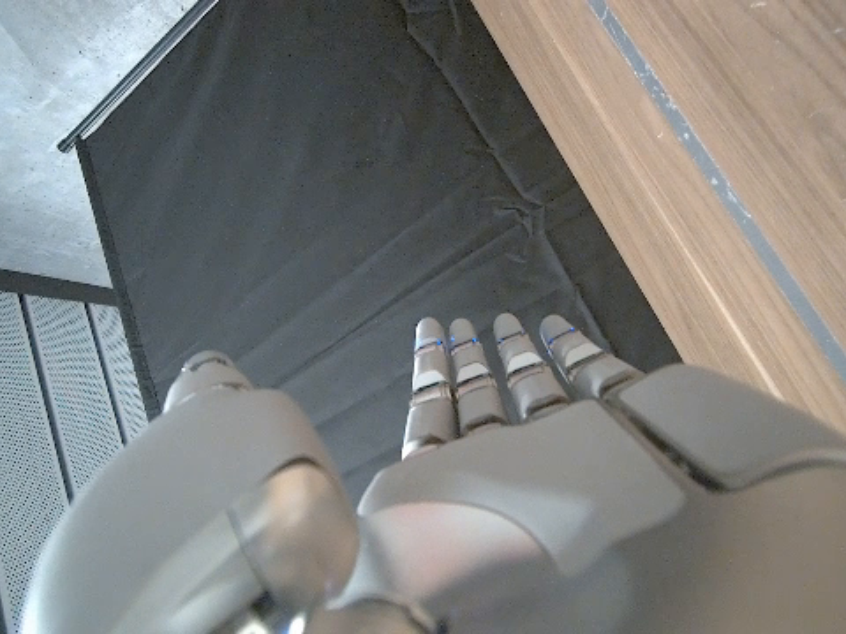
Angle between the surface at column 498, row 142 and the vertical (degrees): 4
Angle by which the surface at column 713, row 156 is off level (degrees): 0
